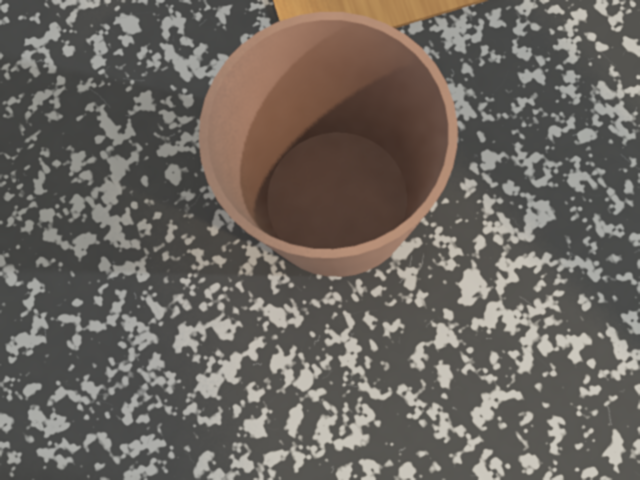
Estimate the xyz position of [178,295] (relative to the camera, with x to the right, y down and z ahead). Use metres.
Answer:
(-0.056, 0.022, 0.552)

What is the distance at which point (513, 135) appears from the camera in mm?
561

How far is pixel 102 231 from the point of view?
56.0 centimetres

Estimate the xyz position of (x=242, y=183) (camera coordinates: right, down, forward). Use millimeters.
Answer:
(-29, -21, 517)

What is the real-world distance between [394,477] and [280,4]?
0.650 feet

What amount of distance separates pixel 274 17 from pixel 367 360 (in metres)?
0.15

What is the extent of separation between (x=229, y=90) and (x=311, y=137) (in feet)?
0.26

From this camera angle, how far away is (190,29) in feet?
1.90

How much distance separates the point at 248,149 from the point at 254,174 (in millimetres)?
15

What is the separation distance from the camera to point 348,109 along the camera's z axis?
542mm

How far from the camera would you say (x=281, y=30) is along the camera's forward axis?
48.4cm

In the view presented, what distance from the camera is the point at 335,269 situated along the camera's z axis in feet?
1.68

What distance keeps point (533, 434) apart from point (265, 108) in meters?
0.16

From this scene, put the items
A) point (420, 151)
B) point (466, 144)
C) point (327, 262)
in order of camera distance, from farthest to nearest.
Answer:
point (466, 144)
point (420, 151)
point (327, 262)

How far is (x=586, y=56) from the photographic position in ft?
1.86

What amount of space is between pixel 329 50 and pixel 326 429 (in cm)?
14.5

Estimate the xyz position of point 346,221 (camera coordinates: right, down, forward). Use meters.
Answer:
(0.010, -0.007, 0.552)

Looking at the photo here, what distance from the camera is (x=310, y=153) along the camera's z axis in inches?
22.02

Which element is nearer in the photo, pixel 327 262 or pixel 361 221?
pixel 327 262

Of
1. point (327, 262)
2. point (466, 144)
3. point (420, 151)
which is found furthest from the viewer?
point (466, 144)

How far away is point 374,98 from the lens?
527 mm

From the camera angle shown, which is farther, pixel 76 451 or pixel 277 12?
pixel 277 12

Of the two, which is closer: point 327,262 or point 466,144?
point 327,262
